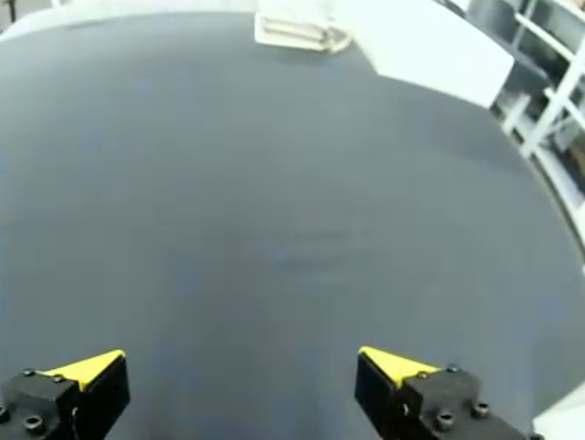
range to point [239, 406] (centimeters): 19
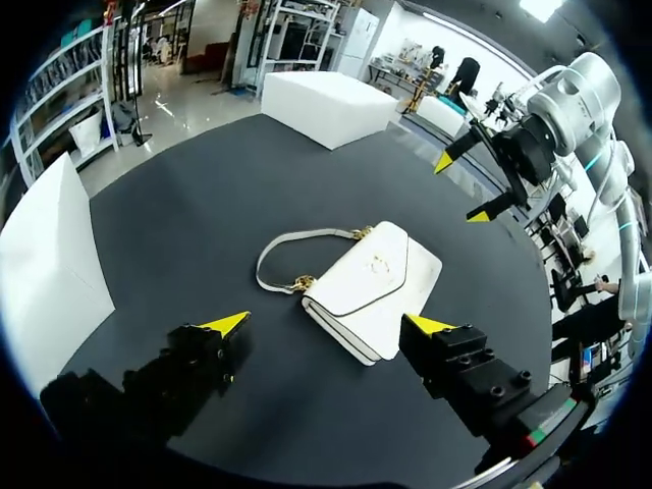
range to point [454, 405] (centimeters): 5
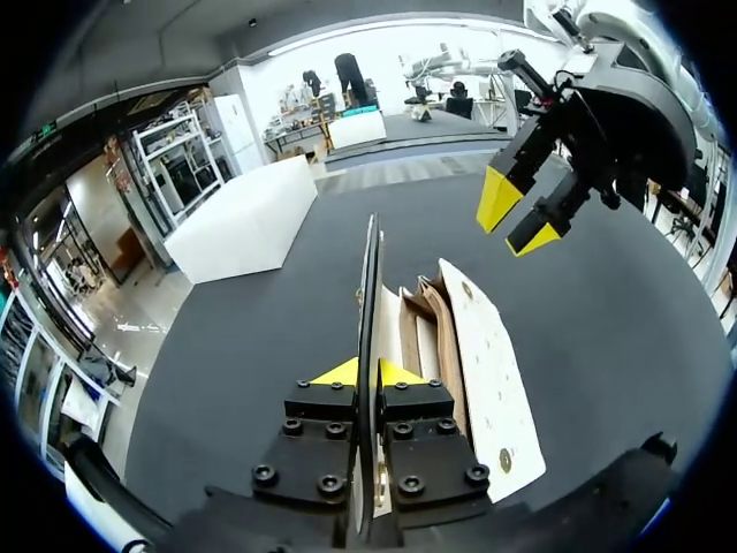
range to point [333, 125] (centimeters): 129
